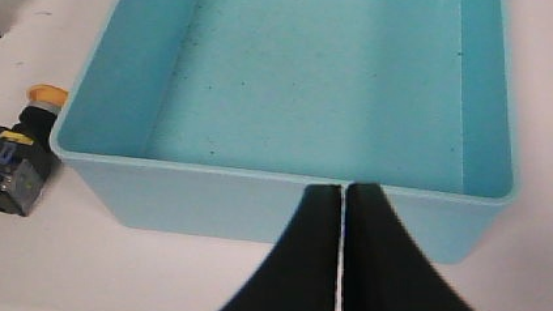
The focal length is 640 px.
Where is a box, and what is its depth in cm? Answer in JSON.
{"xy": [302, 32], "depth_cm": 50.8}
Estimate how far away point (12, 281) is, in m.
0.382
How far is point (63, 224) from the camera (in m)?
0.406
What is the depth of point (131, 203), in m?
0.367
